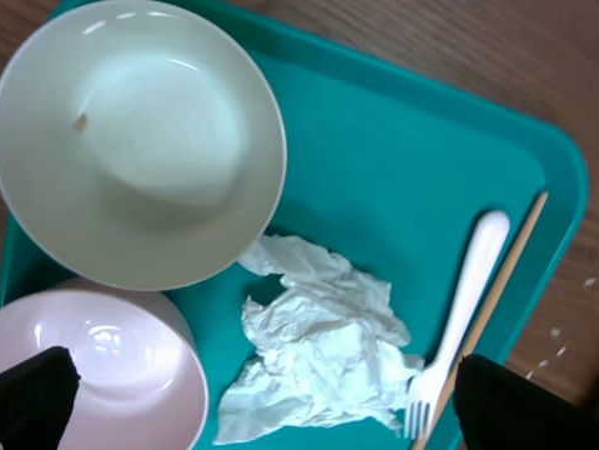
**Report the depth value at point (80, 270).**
Depth: 16.8 cm.

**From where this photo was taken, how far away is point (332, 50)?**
Its depth is about 19.5 cm.

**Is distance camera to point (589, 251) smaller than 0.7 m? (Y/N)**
Y.

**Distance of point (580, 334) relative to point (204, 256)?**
They're about 27.2 cm apart.

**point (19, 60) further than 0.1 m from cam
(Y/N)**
Y.

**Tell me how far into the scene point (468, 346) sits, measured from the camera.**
The depth is 27.4 cm.

